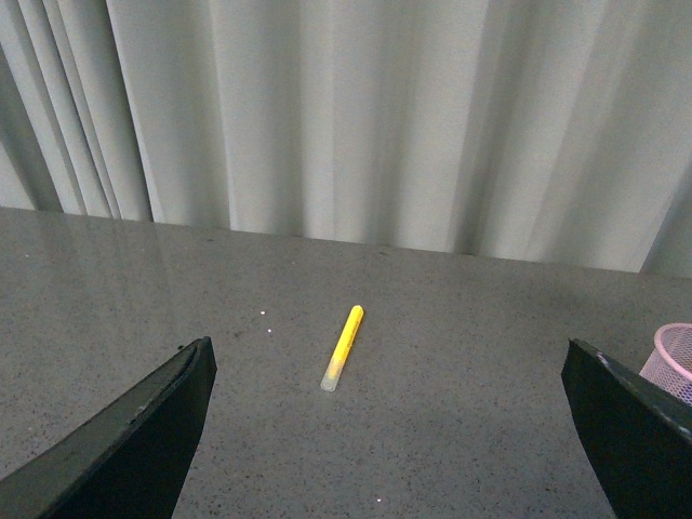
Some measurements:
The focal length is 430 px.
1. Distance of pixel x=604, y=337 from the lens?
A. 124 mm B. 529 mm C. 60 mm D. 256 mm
B.
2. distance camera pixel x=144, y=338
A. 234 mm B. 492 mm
B.
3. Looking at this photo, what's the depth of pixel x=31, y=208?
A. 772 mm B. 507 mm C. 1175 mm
A.
